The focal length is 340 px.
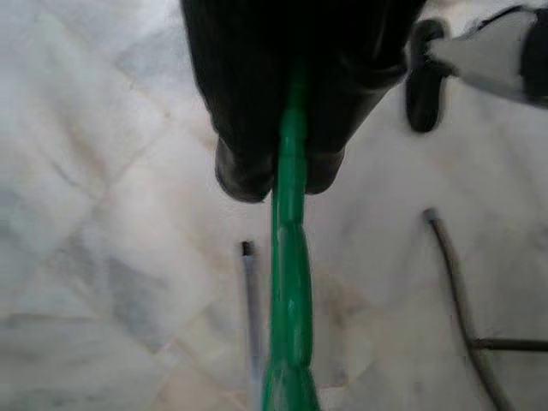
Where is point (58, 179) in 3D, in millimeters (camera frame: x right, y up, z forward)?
(-376, 56, 586)

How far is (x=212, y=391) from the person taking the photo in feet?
2.088

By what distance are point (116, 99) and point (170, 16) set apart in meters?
0.166

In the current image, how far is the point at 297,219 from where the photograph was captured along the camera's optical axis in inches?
2.64

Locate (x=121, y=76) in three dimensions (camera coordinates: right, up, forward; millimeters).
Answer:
(-259, 227, 569)

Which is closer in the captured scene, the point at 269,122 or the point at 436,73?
the point at 269,122

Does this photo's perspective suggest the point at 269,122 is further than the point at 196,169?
No

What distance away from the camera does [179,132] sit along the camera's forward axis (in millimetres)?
585

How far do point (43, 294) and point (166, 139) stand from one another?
354 mm

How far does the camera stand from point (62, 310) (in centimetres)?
60.6

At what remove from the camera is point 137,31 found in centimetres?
56.3

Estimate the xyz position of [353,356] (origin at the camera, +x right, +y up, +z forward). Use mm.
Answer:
(148, -274, 640)

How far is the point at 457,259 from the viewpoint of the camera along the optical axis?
628 millimetres

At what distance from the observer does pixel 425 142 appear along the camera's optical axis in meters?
0.605

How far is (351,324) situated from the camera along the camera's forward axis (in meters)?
0.632

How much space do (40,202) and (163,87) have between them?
0.293 metres

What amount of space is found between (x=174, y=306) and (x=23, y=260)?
0.906 ft

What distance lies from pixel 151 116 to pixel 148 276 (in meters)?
0.283

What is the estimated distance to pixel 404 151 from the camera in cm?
60.5

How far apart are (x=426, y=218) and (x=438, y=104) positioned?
203mm
